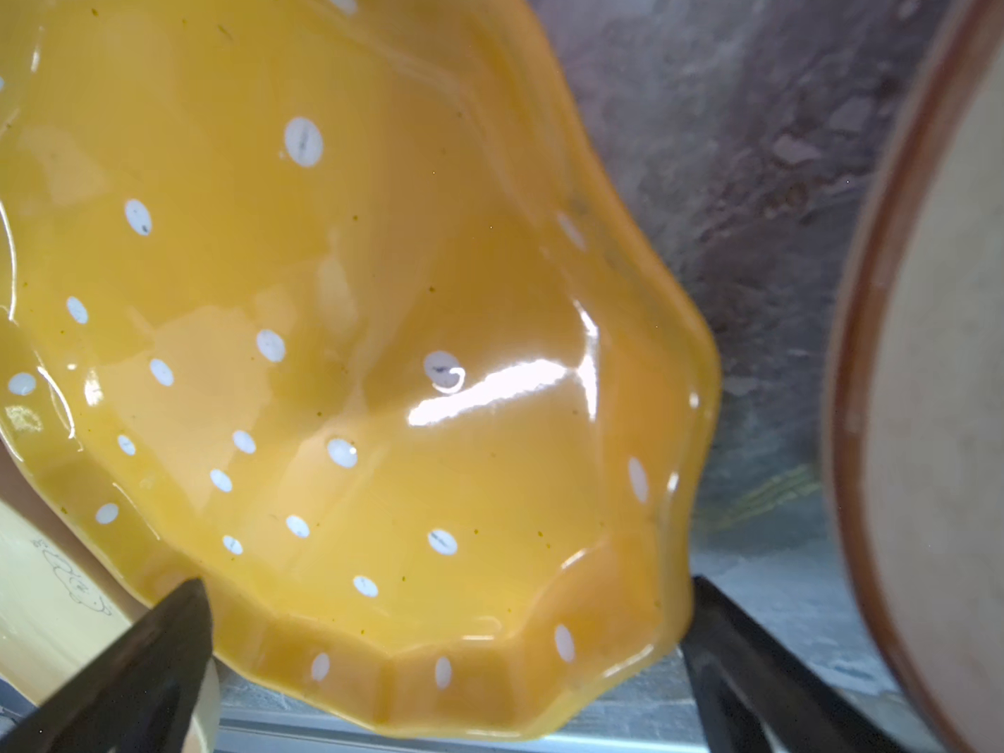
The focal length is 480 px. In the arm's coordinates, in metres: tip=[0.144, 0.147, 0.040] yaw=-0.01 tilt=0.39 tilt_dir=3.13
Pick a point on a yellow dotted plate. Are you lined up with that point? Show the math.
Yellow dotted plate: pixel (326, 334)
Where the gripper would land: (471, 520)
Error right in the image ≈ -0.035 m
Error up in the image ≈ 0.040 m
Image right, in the arm's axes = (cos(yaw), sin(yaw)) = (cos(-0.01), sin(-0.01)) = (1.000, -0.010)
Image up, in the arm's axes = (-sin(yaw), cos(yaw)) = (0.010, 1.000)
Move = error right × image right + error up × image up = -0.035 × (1.000, -0.010) + 0.040 × (0.010, 1.000) = (-0.035, 0.040) m
Goal = tip + move = (0.144, 0.147) + (-0.035, 0.040) = (0.109, 0.187) m
Length of the move = √((-0.035)² + 0.040²) = 0.053 m
Lined up (within 0.02 m)? 0.053 ≥ 0.02, so no
